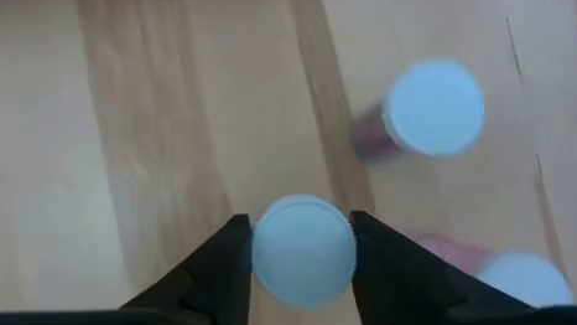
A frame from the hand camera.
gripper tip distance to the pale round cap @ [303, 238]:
1.4 cm.
